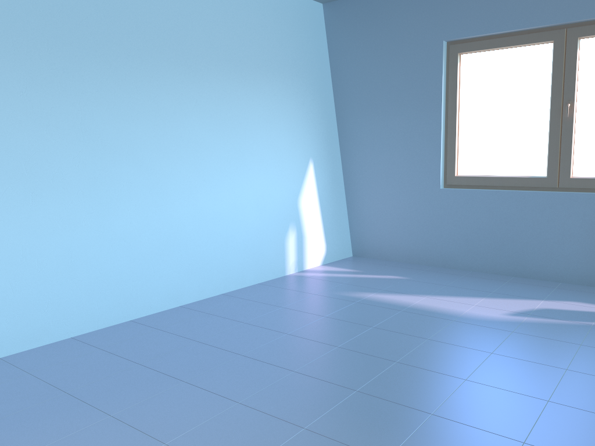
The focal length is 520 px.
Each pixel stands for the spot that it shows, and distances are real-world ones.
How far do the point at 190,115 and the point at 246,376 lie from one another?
1978 mm

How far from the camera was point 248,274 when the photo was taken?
4117 mm

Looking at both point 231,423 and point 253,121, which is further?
point 253,121

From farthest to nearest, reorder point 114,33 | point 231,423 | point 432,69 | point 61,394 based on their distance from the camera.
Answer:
point 432,69, point 114,33, point 61,394, point 231,423

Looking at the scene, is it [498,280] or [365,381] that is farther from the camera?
[498,280]

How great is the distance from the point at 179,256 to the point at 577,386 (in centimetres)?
249

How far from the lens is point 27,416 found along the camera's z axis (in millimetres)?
2132

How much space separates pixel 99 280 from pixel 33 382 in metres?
0.81

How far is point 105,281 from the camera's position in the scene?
318 centimetres

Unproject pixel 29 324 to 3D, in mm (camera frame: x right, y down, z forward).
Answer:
(-1483, 565, 2857)

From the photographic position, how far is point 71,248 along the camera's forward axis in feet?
9.84

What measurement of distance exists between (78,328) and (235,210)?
1.41m

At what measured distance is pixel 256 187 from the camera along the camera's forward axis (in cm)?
416

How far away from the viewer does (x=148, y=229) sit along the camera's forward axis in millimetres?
3384

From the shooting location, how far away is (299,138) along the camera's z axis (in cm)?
465

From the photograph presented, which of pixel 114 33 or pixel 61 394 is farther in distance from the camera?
pixel 114 33

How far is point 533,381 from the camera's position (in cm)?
236

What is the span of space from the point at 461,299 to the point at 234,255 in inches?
67.4

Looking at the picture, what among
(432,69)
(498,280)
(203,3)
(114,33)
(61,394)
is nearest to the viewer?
(61,394)

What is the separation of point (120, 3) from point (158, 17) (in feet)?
0.96

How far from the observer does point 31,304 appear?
112 inches

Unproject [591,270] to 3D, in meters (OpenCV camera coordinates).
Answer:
(2.24, 0.36, 3.92)

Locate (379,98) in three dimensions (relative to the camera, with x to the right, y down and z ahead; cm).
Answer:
(77, -117, 482)
